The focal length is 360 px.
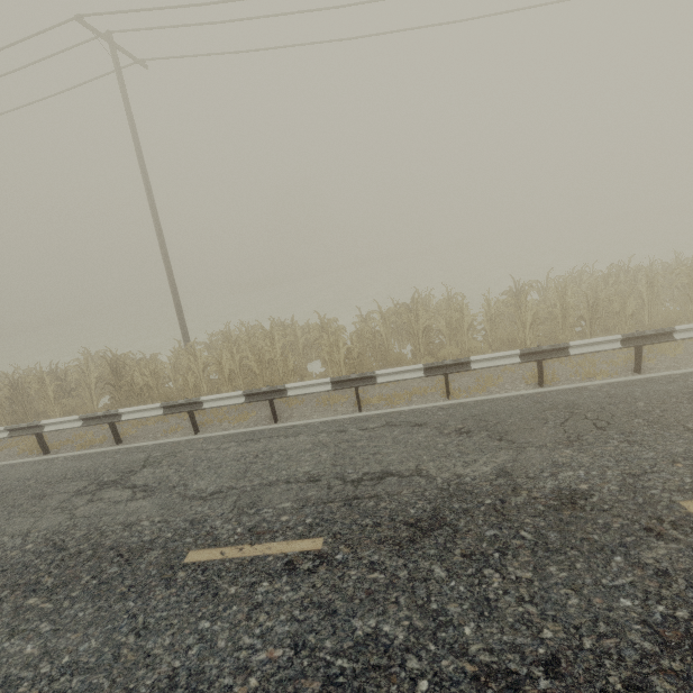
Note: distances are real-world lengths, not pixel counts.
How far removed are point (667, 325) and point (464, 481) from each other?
856cm

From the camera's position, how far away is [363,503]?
16.1 feet

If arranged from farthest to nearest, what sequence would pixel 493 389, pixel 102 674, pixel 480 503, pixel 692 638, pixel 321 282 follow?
pixel 321 282 > pixel 493 389 > pixel 480 503 > pixel 102 674 > pixel 692 638

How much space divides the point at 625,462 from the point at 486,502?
79.3 inches

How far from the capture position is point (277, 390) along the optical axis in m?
8.02

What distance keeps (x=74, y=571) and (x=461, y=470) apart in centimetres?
534

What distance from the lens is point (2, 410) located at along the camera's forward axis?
37.0ft

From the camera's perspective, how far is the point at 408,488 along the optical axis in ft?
16.6

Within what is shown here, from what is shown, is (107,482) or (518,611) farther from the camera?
(107,482)

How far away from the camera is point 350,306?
27.5 m

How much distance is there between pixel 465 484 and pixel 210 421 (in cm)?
669

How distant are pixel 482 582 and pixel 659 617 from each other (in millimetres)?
1392

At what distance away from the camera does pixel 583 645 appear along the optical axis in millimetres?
2866

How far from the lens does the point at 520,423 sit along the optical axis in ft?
20.3

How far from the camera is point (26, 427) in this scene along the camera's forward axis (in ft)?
28.6

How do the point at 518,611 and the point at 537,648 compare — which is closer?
the point at 537,648

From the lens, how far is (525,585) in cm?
341

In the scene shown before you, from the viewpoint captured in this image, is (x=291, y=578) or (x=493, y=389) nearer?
(x=291, y=578)

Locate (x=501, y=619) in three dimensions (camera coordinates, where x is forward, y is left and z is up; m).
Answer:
(3.17, -1.38, -2.42)

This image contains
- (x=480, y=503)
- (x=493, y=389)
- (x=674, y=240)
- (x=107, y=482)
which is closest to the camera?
(x=480, y=503)

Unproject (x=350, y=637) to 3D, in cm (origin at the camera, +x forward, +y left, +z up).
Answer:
(326, -4, -265)
